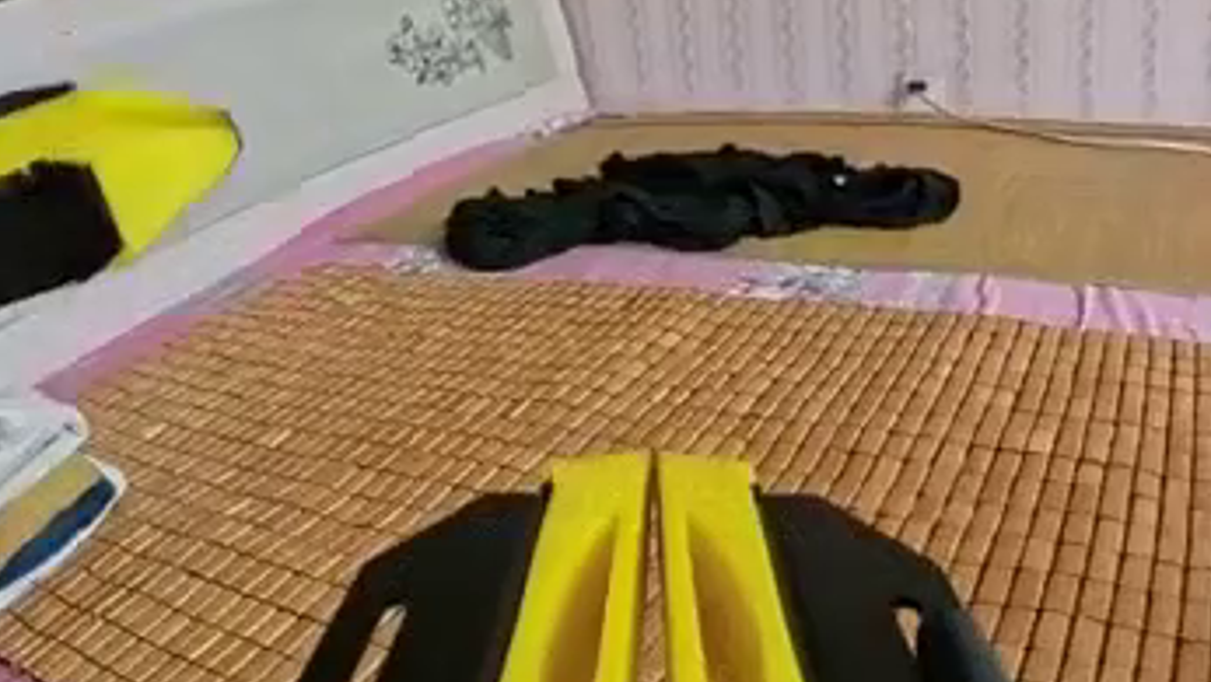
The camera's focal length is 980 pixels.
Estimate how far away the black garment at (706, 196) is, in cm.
150.0
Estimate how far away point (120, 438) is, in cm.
107.5
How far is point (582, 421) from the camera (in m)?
0.96
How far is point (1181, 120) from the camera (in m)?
1.72
